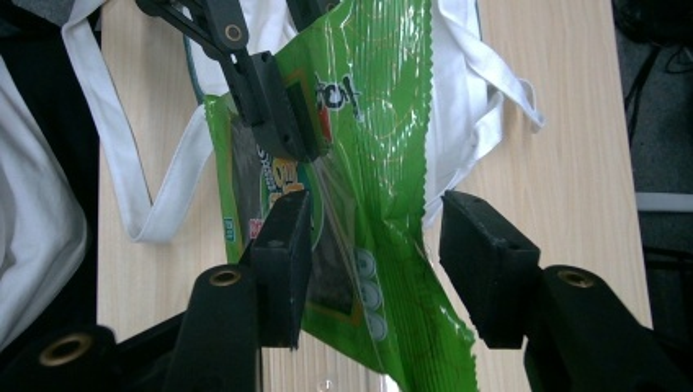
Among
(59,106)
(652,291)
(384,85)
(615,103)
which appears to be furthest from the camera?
(652,291)

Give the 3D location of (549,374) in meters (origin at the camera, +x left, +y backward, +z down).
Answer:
(-0.037, -0.064, 0.033)

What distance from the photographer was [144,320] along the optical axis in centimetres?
29.4

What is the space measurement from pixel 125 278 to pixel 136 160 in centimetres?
9.9

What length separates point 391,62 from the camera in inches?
3.67

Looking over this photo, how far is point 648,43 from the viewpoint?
139.1 centimetres

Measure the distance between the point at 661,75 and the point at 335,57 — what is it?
6.096 ft

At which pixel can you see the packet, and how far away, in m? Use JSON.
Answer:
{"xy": [371, 115], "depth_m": 0.094}

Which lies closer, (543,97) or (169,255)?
(169,255)

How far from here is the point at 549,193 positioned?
1.364 feet

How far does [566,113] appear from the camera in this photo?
17.14 inches

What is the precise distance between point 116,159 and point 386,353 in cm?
29.1

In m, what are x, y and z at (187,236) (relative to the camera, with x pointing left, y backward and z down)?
(0.139, -0.310, 0.035)

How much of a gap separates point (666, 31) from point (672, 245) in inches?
31.82

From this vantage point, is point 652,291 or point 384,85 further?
point 652,291

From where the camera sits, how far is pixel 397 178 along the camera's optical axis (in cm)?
9.4

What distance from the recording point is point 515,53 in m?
0.425

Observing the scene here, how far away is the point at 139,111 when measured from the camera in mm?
310
